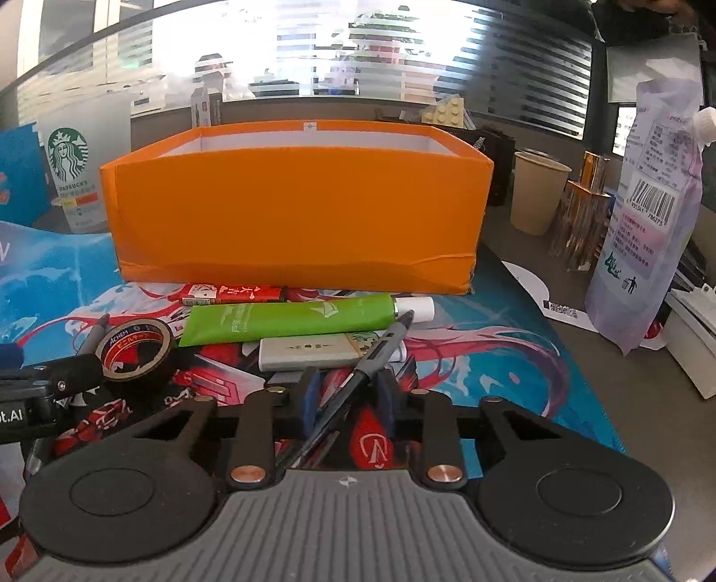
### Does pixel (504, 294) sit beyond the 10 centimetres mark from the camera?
Yes

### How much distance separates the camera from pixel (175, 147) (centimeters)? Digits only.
30.2

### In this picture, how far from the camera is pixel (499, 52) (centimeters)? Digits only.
40.1

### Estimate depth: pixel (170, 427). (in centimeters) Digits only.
7.4

